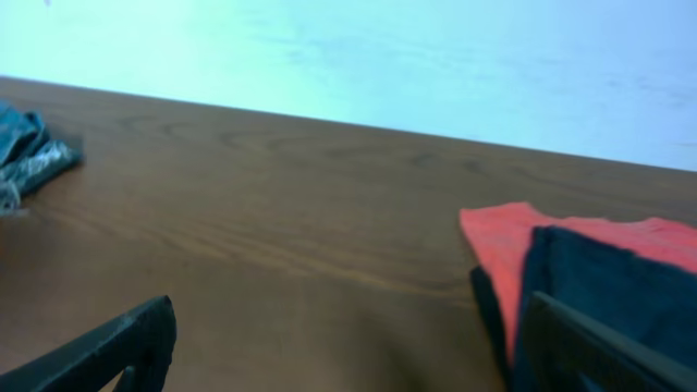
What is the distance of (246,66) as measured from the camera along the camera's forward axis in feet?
2.048

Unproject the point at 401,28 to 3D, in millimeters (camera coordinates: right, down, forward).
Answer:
(84, -250, 530)

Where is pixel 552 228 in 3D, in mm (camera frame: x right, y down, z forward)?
(243, 39, 411)

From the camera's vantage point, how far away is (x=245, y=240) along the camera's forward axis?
436 millimetres

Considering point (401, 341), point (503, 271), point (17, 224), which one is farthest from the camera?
point (17, 224)

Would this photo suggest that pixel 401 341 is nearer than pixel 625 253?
Yes

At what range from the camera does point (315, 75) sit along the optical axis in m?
0.606

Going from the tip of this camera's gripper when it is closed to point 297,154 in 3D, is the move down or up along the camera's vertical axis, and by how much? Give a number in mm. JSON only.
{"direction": "up", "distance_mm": 101}

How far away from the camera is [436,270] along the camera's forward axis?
0.411 m

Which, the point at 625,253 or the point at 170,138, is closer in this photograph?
the point at 625,253

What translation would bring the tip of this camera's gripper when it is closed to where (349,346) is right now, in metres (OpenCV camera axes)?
(0.004, 0.112, 0.245)

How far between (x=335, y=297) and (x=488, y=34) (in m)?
0.428

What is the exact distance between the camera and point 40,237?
0.427m

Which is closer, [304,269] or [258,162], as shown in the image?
[304,269]

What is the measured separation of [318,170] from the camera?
1.799 ft

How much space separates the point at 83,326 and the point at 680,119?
81.9 cm

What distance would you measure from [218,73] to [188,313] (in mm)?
451

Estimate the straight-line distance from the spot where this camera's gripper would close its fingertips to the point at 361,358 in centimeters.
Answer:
26.5

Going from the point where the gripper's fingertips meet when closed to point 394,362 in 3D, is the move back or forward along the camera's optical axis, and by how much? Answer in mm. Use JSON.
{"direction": "forward", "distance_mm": 235}

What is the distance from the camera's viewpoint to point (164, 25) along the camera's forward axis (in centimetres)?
61.0

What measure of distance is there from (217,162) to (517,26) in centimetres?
48.7

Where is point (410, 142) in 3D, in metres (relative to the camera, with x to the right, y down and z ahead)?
(0.113, -0.091, 0.617)

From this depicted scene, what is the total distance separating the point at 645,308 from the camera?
341mm

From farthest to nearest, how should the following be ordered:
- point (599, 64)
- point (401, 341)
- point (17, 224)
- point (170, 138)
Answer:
point (170, 138)
point (599, 64)
point (17, 224)
point (401, 341)

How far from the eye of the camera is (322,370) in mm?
322

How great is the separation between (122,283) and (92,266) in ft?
0.165

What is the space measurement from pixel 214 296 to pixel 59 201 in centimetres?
28.6
